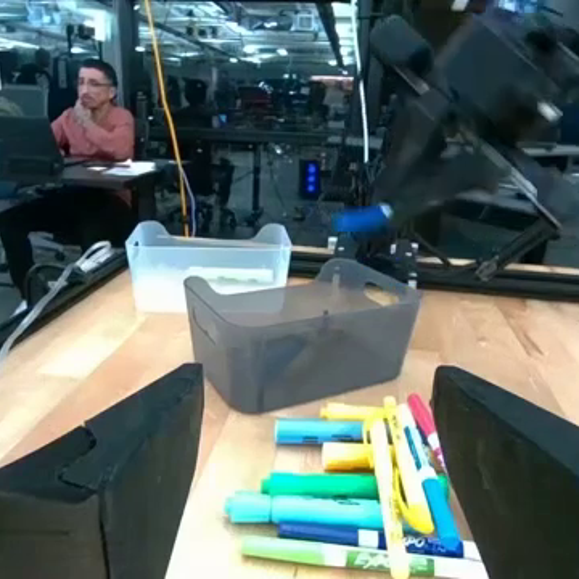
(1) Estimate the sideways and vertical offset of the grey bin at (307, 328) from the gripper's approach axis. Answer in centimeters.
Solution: 1.8 centimeters right; 11.1 centimeters down
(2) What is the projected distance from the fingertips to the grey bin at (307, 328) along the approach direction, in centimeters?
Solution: 28.4 centimeters
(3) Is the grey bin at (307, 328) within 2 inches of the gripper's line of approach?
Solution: no
